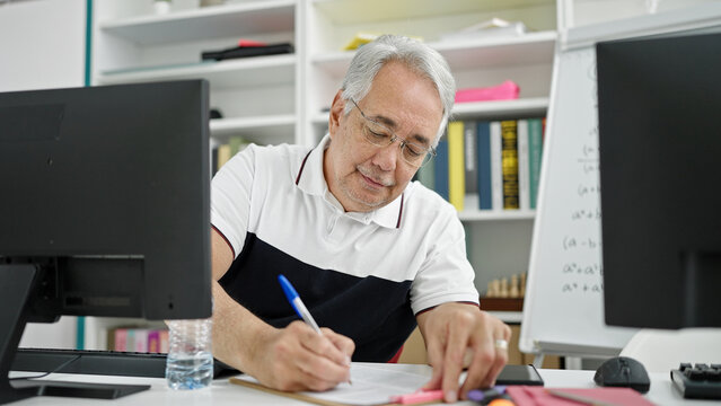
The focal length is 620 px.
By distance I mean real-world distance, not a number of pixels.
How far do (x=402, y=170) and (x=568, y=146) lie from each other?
3.33 ft

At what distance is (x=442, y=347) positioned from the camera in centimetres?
91

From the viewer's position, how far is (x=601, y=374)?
911 millimetres

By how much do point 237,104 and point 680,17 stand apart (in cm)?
187

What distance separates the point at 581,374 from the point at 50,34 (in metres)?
2.76

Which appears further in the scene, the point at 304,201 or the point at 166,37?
the point at 166,37

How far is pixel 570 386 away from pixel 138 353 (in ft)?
2.33

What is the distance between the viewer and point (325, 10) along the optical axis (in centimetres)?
264

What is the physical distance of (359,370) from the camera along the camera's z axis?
3.37 feet

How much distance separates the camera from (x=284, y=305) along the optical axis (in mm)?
1409

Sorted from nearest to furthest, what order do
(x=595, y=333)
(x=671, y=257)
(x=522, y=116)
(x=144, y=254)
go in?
(x=671, y=257) → (x=144, y=254) → (x=595, y=333) → (x=522, y=116)

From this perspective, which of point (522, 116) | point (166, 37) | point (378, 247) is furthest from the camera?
point (166, 37)

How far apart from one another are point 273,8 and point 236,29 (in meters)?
0.32

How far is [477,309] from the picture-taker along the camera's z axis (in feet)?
4.03

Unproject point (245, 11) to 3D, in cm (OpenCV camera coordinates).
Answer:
(-49, -81, 263)

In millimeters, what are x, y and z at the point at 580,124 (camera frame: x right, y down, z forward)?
(758, -270, 2141)

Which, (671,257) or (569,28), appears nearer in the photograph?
(671,257)

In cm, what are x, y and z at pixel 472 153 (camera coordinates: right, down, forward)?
(42, -18, 233)

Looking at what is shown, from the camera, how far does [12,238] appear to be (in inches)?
34.5

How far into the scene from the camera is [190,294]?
82 centimetres

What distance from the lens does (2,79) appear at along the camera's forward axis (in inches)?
113

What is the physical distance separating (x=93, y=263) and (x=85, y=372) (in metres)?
0.27
